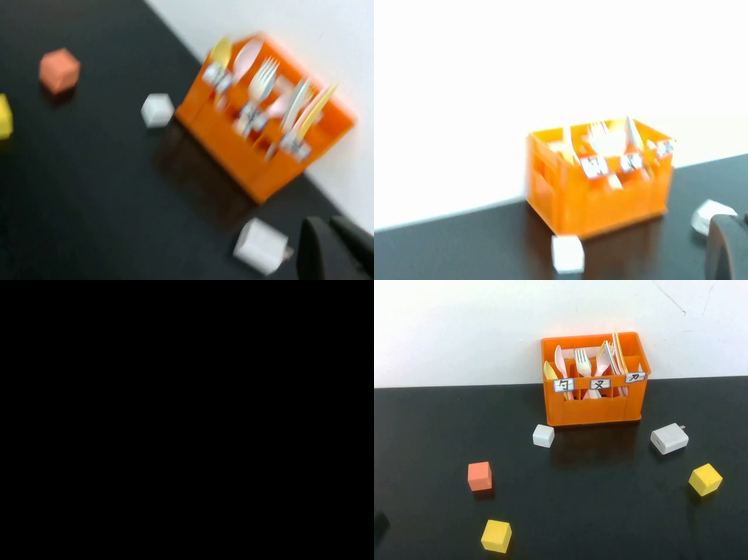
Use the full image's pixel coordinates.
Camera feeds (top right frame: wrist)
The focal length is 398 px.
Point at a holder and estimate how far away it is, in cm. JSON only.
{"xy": [592, 197], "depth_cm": 57.5}
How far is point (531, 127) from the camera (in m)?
0.63
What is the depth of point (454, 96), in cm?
56.4
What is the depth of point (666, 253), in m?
0.57
